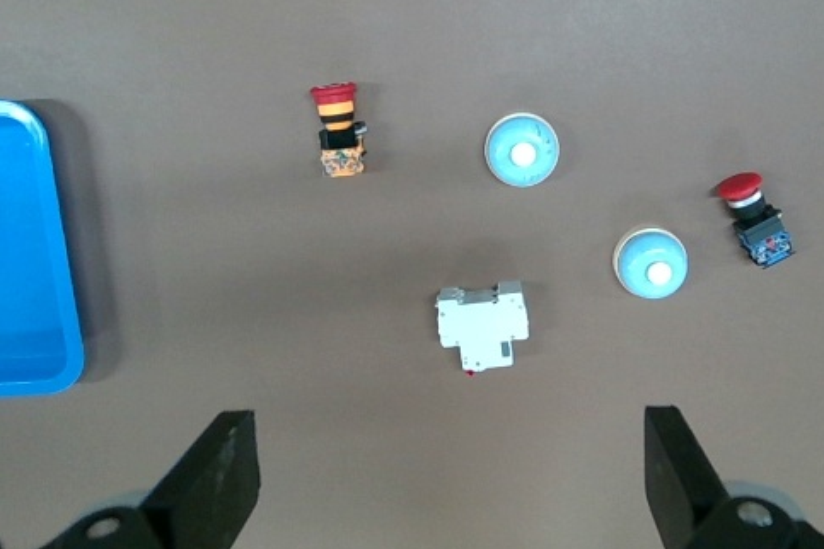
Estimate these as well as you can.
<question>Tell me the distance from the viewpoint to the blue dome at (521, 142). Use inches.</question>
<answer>About 21.5 inches.</answer>
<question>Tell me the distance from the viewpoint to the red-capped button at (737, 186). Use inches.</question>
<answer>About 22.2 inches.</answer>
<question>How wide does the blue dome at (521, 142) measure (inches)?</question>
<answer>About 2.4 inches.</answer>
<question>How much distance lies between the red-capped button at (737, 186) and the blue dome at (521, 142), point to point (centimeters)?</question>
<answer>About 19.0 centimeters.</answer>
